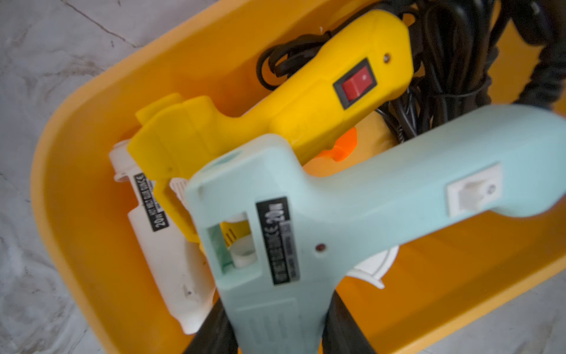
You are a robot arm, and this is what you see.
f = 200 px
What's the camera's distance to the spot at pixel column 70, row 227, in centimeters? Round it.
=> 9 centimeters
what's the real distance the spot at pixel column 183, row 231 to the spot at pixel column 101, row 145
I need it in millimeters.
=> 57 millimeters
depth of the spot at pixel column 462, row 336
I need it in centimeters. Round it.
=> 16 centimeters
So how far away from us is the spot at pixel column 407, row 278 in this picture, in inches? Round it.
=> 5 inches
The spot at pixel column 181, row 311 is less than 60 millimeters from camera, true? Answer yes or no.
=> No
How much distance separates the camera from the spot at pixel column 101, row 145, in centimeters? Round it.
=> 10 centimeters
